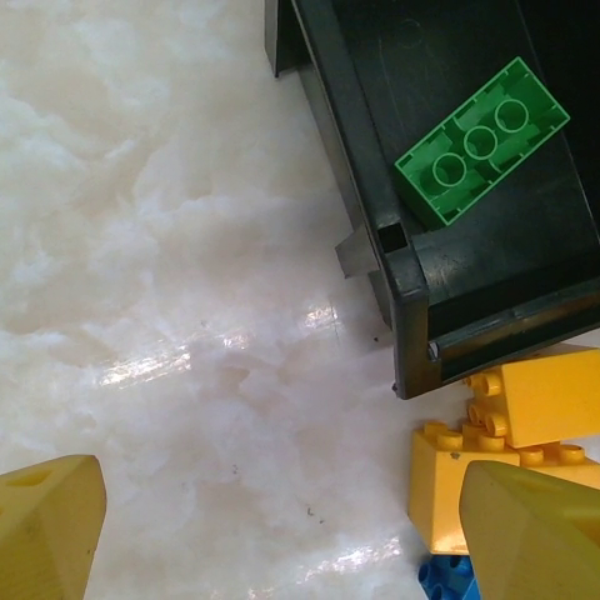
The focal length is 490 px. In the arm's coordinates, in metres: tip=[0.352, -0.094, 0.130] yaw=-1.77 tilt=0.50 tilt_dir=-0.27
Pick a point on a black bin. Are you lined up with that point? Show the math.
Black bin: pixel (426, 63)
Spot straight below the gripper: (271, 394)
Gap right in the picture: about 0.064 m
Gap up in the picture: about 0.142 m
Picture right, in the arm's axes = (cos(yaw), sin(yaw)) = (cos(-1.77), sin(-1.77)) = (-0.198, -0.980)
Picture up, in the arm's axes = (-sin(yaw), cos(yaw)) = (0.980, -0.198)
Move = gap right * picture right + gap up * picture up = 0.064 * (-0.198, -0.980) + 0.142 * (0.980, -0.198) = (0.126, -0.091) m
Goal = tip + move = (0.352, -0.094) + (0.126, -0.091) = (0.478, -0.185) m
Length of the move = sqrt(0.126^2 + (-0.091)^2) = 0.155 m
Lined up (within 0.02 m)? 0.155 >= 0.02, so no
